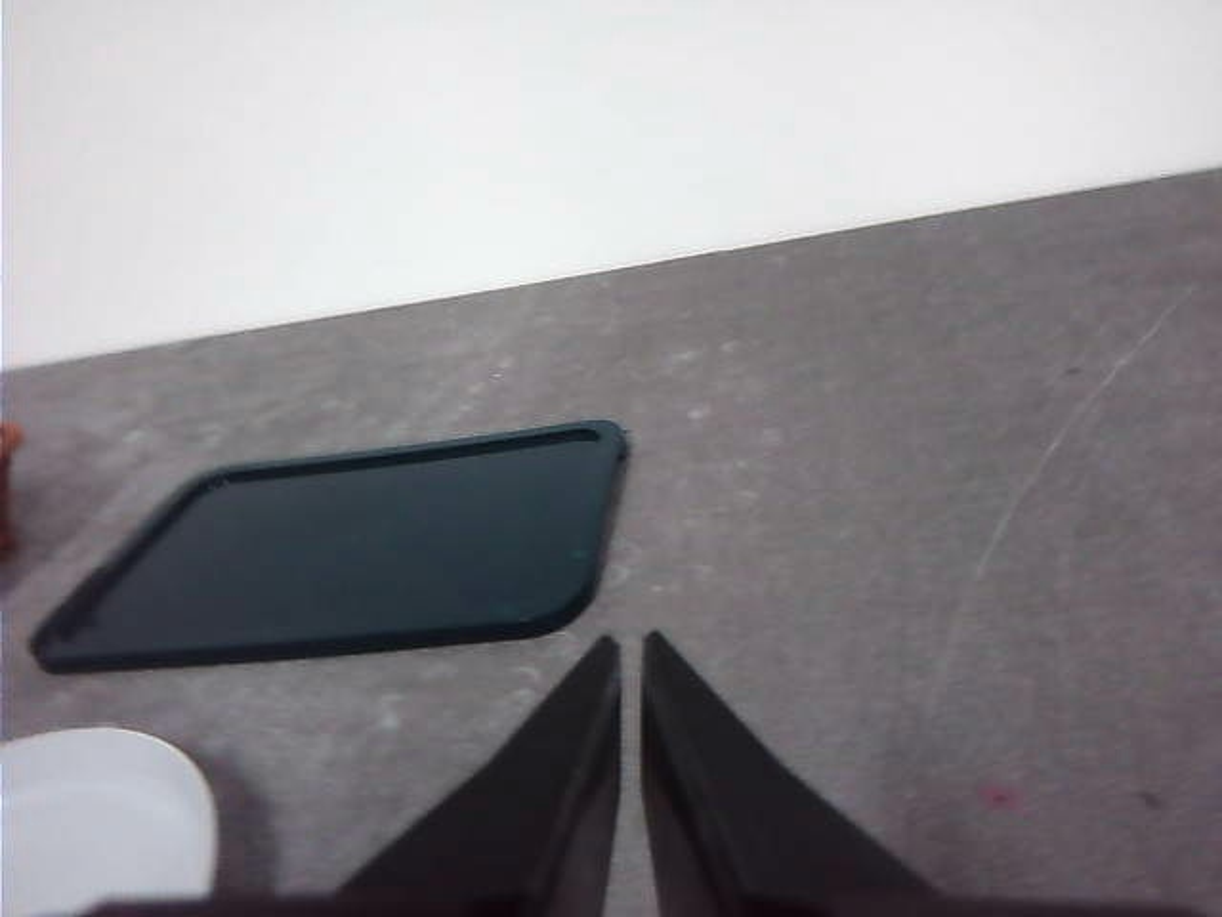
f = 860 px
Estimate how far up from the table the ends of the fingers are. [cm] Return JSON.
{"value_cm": 13.2}
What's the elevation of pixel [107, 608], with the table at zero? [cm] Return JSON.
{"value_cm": 0.0}
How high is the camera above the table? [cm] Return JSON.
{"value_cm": 21.7}
